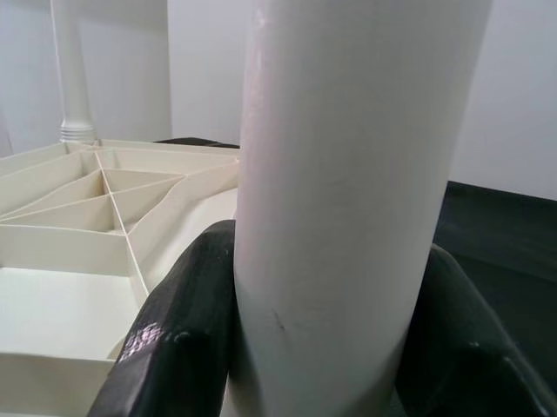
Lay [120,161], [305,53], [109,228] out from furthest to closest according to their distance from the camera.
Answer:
[120,161], [109,228], [305,53]

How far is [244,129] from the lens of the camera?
0.06 meters

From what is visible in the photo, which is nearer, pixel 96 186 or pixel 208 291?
pixel 208 291

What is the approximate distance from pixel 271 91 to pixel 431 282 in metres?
0.04

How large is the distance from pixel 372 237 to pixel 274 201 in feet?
0.05

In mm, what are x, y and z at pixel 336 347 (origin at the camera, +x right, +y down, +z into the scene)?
(10, 24, 58)

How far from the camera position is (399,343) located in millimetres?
63

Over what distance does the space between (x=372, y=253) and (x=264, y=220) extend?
0.70 inches

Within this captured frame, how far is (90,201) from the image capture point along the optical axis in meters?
0.30

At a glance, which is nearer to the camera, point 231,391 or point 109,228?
point 231,391

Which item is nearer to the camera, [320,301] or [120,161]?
[320,301]

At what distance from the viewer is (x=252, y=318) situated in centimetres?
6.1

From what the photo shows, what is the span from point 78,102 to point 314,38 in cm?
51.4

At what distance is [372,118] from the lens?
51 millimetres

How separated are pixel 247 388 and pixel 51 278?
0.778ft

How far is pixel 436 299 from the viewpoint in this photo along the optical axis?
0.202 feet

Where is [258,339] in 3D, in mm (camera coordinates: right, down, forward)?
(-3, 24, 61)

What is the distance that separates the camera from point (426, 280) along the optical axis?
0.215 feet

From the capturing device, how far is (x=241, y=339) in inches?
2.51

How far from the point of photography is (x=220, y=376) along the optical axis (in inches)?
2.35

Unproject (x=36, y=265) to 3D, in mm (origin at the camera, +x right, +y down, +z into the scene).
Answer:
(-173, 46, 255)

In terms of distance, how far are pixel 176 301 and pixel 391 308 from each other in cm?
3.6

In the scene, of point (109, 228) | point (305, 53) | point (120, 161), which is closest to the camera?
point (305, 53)
